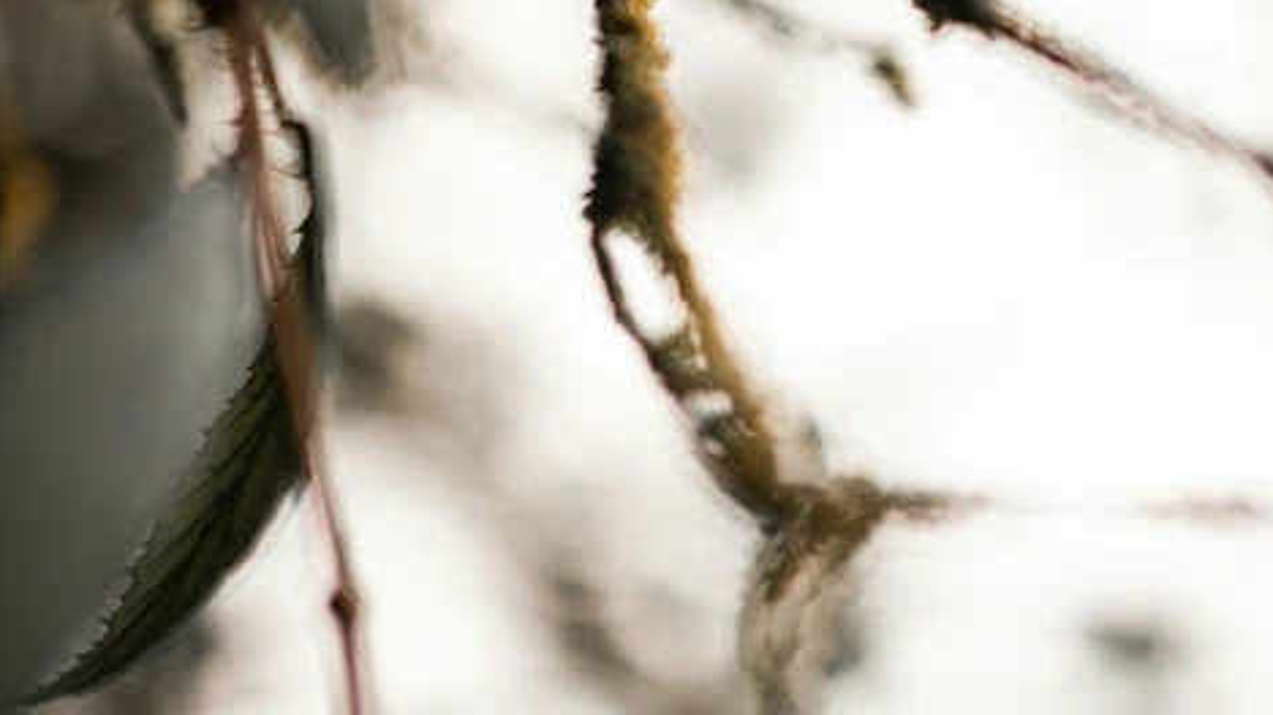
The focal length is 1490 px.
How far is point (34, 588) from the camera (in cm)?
14.2
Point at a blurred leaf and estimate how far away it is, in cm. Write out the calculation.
Pixel: (210, 498)
Opposite edges: (91, 689), (308, 145)
Size in the image = sqrt((308 - 91)^2 + (689 - 145)^2) = 586 px
Real size ≈ 4.8 cm
Distance from the camera = focal length * real size / size in the image = 1490 * 4.8 / 586 = 12.2 cm
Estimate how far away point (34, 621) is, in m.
0.140
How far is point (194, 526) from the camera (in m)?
0.121
